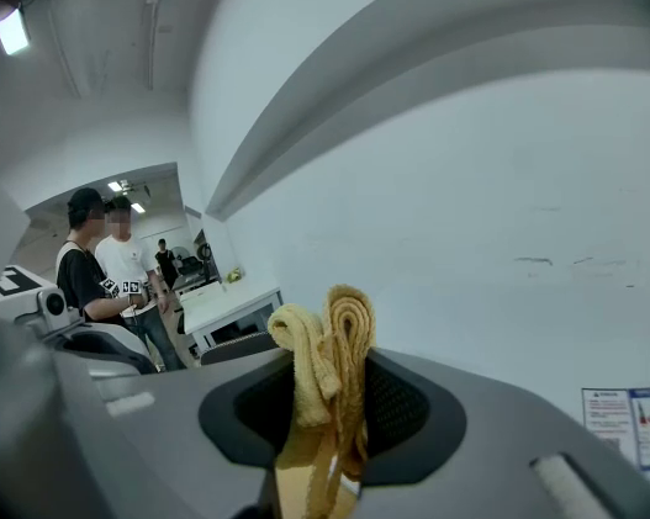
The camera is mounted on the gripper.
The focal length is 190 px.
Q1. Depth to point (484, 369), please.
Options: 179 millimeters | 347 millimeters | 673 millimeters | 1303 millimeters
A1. 347 millimeters

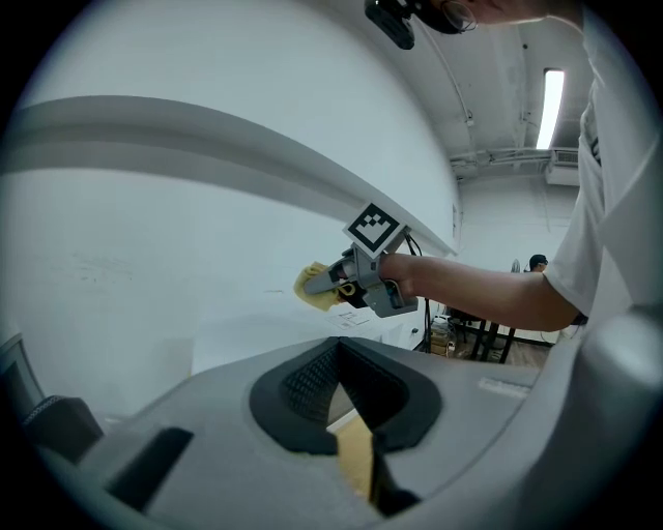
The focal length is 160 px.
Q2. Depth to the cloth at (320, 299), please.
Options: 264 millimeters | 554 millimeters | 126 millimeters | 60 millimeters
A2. 264 millimeters

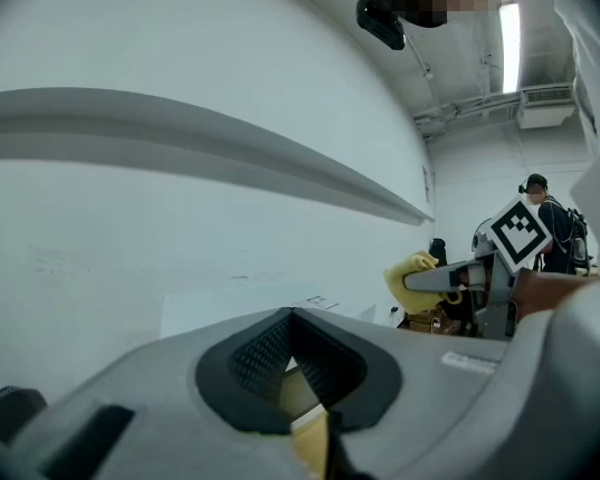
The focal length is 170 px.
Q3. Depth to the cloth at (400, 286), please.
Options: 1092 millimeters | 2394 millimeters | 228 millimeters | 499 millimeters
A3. 228 millimeters

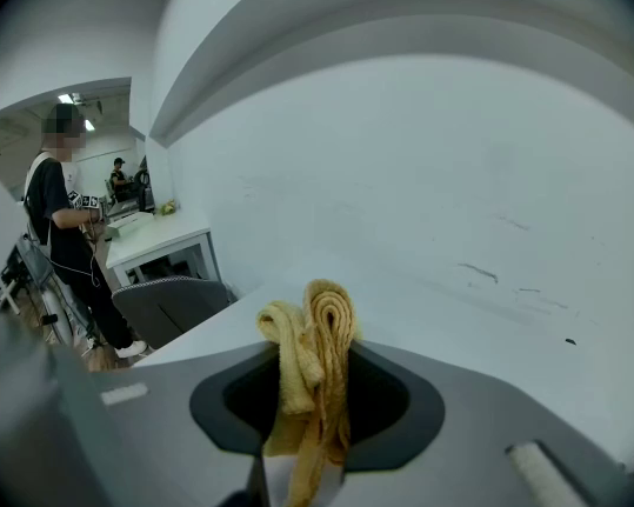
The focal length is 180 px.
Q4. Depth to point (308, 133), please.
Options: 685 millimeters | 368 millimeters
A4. 368 millimeters

